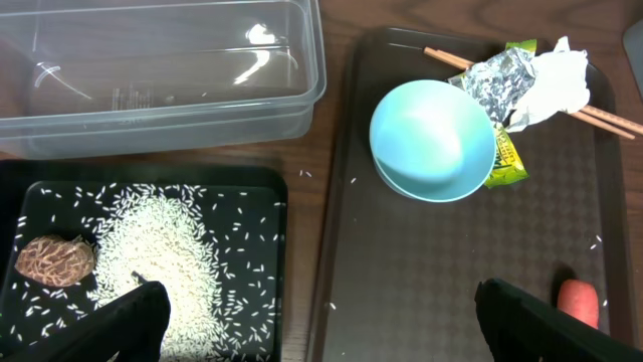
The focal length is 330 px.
Query: How big is the gap between the gripper tips and the brown serving tray near 412,250? Give it in metres. Leave out the unit.
Result: 0.245
Query: Depth estimate for the shallow black rectangular tray near 27,177, please. Give it in metres. Leave out the unit.
Result: 0.312
Query: How far forward until the jaws are level with the light-blue cup? Give it in metres. Leave out the unit.
Result: 0.265
Query: Should the hand be moved left or right to match up with the light-blue cup?
Result: right
Query: side-to-side offset of the shallow black rectangular tray near 27,177 from fingertips
Give it in metres. Leave out the unit. Positive means right.
Result: -0.287
